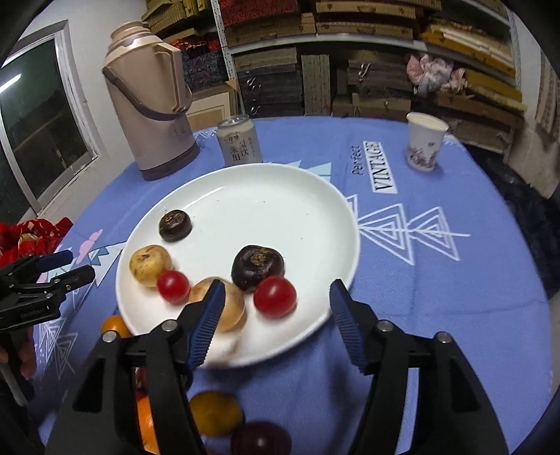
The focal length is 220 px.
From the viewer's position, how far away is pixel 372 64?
826mm

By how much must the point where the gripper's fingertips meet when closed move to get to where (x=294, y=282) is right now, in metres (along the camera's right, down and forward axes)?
(0.015, 0.010, 0.060)

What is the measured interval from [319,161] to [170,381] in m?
0.354

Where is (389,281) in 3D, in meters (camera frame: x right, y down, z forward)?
(0.104, 0.047, 0.176)

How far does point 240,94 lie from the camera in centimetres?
117.7

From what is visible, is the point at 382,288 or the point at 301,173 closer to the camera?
the point at 382,288

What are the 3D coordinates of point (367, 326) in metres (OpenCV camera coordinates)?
(0.035, 0.036, 0.071)

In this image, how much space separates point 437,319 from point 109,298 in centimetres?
36.5

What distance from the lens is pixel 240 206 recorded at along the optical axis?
0.277m

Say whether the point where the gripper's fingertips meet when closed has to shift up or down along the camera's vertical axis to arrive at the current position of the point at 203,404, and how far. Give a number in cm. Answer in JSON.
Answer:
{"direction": "down", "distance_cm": 7.5}

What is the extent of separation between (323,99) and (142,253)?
128.3 centimetres

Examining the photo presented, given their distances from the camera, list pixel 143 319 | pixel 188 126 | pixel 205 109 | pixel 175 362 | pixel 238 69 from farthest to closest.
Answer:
pixel 205 109 > pixel 238 69 > pixel 188 126 > pixel 143 319 > pixel 175 362

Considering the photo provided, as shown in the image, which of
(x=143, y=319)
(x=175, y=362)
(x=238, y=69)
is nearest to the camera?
(x=175, y=362)

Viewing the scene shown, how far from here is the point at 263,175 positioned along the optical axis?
0.941 feet

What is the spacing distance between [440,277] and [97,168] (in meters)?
1.606

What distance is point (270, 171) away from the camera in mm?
283

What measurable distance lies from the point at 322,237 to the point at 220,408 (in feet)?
0.582

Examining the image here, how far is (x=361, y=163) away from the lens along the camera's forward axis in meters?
0.324

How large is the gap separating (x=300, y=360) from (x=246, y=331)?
4.9 centimetres

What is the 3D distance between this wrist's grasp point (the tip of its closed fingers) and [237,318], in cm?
4.7

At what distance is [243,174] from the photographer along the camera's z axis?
0.963 feet

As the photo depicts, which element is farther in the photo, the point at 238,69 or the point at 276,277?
the point at 238,69

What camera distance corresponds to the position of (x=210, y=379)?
13.9 centimetres

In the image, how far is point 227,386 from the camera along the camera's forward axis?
13.3cm

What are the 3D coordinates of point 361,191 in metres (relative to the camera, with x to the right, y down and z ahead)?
(0.115, -0.053, 0.273)

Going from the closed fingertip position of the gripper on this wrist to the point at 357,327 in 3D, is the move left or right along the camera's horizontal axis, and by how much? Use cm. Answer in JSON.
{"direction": "right", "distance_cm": 2.9}
